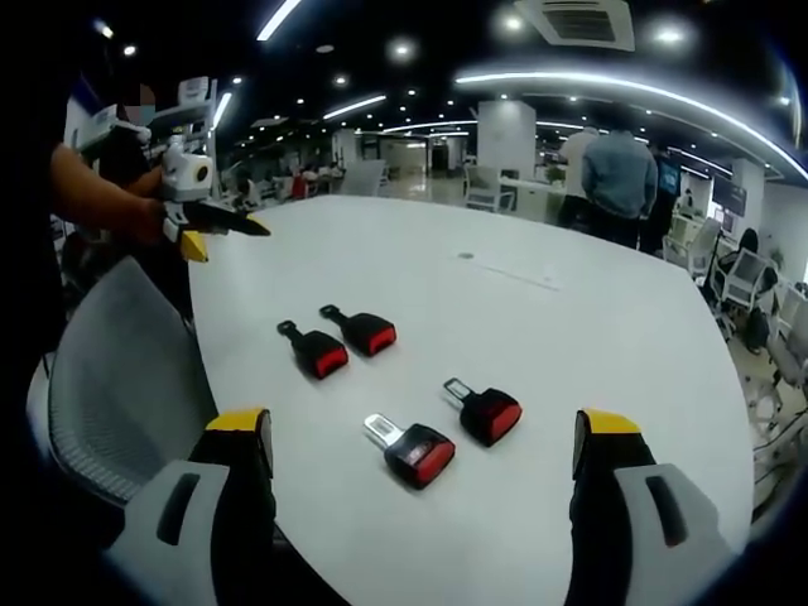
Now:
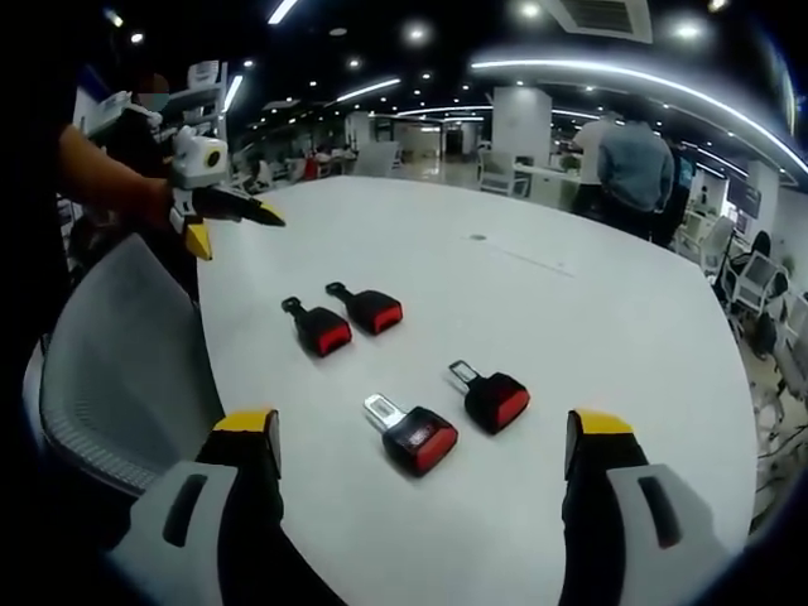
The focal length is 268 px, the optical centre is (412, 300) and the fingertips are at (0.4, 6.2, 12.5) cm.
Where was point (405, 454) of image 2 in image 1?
[406, 468]
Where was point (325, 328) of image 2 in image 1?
[321, 351]
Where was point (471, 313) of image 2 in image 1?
[462, 332]
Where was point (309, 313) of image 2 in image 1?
[305, 336]
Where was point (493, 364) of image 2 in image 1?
[486, 379]
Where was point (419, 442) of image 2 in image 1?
[419, 457]
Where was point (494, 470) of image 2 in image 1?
[490, 480]
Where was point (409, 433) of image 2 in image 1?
[409, 449]
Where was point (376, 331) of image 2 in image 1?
[372, 352]
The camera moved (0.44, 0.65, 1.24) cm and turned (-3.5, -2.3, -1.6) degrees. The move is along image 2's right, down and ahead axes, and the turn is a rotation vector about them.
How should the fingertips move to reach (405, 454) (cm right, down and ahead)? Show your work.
Same point in image 1: (406, 468)
Lens distortion: too large to triangulate
Depth ≈ 17.9 cm
Right of the camera ≈ -0.6 cm
Down from the camera ≈ 11.6 cm
From the fingertips = (right, down, depth) − fingertips = (-0.6, 11.6, 17.9) − (0.4, 6.2, 12.5) = (-1.0, 5.4, 5.4) cm
Between the fingers? no
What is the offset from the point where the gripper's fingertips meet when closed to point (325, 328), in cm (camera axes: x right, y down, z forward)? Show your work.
Same point in image 1: (321, 351)
Lens distortion: small
With the camera's turn undone = (321, 351) rotated by (3.5, 2.3, 1.6) degrees = (333, 331)
Parallax in x = 333 − 325 = 8 px, too small to triangulate
Depth ≈ 29.8 cm
Right of the camera ≈ -10.1 cm
Down from the camera ≈ 3.3 cm
From the fingertips = (right, down, depth) − fingertips = (-10.1, 3.3, 29.8) − (0.4, 6.2, 12.5) = (-10.5, -2.9, 17.3) cm
Between the fingers? no
